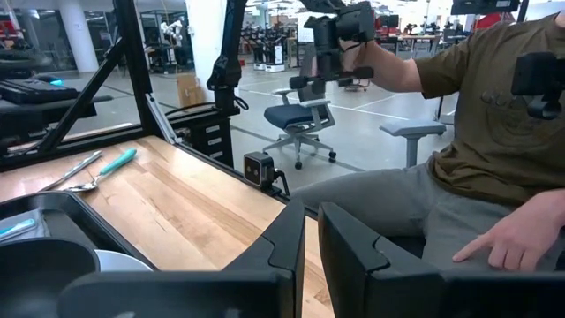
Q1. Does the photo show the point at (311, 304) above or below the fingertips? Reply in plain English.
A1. In the photo, the point at (311, 304) is below the fingertips.

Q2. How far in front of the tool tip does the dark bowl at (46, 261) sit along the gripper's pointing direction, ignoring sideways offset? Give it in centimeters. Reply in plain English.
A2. In the gripper's forward direction, the gap from the tips to the dark bowl at (46, 261) measures 9.6 centimeters.

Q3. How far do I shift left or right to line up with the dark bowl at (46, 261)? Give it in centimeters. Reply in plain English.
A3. Lining my fingers up with the dark bowl at (46, 261) takes a sideways move of 20.9 centimeters to the left.

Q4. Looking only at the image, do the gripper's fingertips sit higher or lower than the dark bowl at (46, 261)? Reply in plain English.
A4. In the image, the gripper's fingertips appear higher than the dark bowl at (46, 261).

